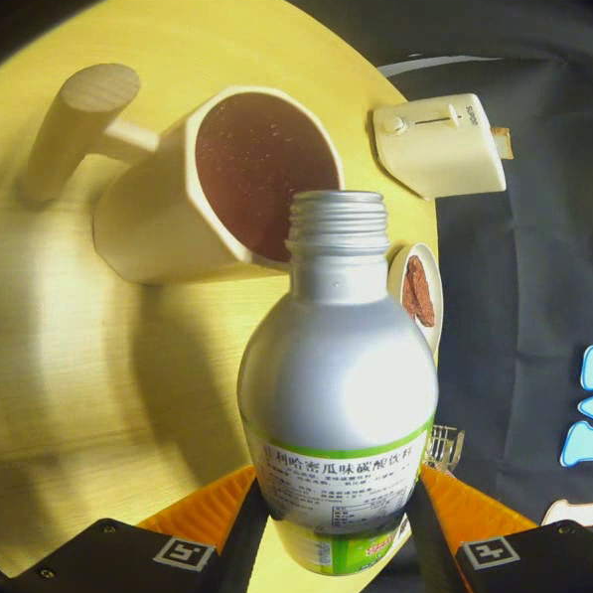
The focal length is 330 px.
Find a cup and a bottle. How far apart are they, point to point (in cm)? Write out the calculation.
Cup: pixel (171, 219), depth ~ 8.6 cm
Bottle: pixel (337, 386), depth ~ 7.7 cm
Offset across the image ~ 7.7 cm
Depth offset = 8.6 - 7.7 = 0.9 cm
Straight-line distance = sqrt(offset across the image**2 + depth offset**2) = sqrt(7.7**2 + 0.9**2) = 7.8 cm
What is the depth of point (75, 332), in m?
0.125
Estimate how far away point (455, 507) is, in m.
0.097
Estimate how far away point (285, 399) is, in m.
0.080
